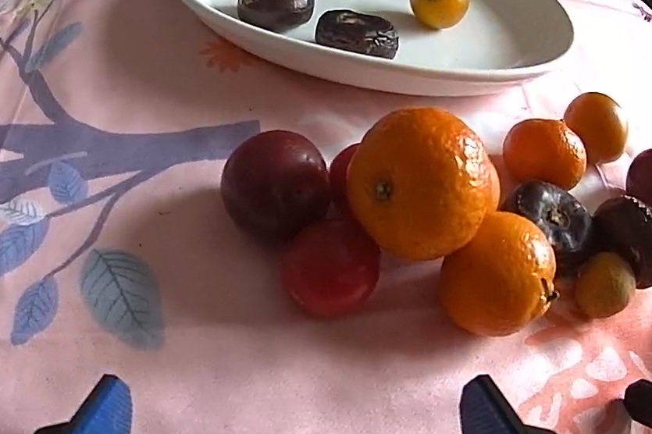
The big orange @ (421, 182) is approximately 4.2 cm in width.
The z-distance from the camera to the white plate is 27.4 cm.
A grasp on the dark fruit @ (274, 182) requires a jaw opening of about 3.6 cm.
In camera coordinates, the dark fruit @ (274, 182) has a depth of 15.1 cm.
